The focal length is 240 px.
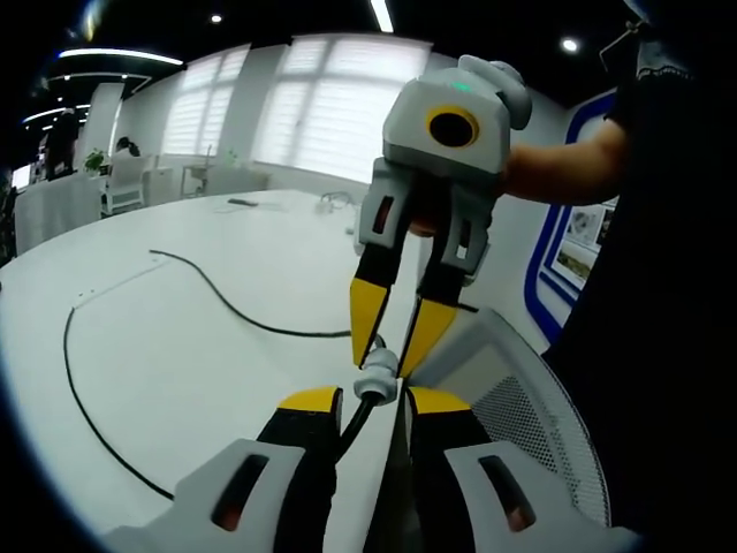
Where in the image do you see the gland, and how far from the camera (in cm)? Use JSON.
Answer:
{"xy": [378, 376], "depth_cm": 12.3}

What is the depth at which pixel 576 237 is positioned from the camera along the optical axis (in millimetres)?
1419

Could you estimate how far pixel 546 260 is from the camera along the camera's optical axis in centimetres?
176.3

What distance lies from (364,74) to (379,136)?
80.3 centimetres

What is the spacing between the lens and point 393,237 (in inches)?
5.78

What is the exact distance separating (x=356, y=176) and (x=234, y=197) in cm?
142.4

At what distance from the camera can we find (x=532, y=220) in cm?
198.6

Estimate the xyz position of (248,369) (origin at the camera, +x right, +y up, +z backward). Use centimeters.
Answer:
(-17.0, -12.2, -28.5)

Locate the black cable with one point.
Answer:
(356, 422)

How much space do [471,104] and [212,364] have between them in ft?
1.240

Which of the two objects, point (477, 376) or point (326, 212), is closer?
point (477, 376)

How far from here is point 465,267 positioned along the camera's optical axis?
5.52 inches

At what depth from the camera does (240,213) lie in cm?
92.8

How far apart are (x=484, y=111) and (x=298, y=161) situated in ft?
9.086

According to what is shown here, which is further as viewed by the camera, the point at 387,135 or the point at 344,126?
the point at 344,126

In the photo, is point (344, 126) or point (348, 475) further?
point (344, 126)

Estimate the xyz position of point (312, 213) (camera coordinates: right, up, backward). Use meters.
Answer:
(-0.328, 0.357, -1.267)

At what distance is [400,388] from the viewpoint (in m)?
0.336

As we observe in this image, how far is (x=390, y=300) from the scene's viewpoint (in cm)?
59.3
